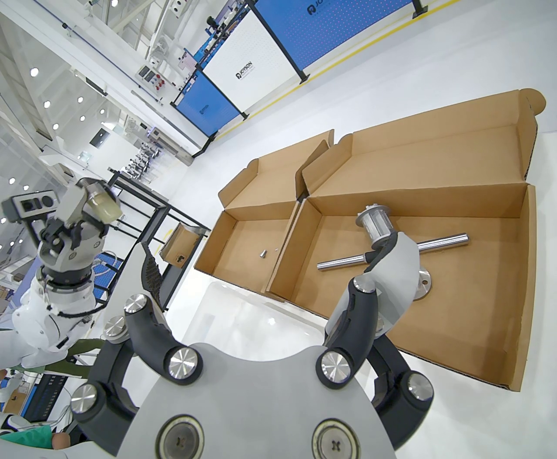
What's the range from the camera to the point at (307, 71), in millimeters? 2929 millimeters
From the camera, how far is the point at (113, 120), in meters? 4.443 meters
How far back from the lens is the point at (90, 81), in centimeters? 290.1 centimeters
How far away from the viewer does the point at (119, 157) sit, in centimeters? 431.9 centimeters
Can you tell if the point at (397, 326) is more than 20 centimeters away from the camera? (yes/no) yes
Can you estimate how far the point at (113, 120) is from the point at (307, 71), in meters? 4.327 meters
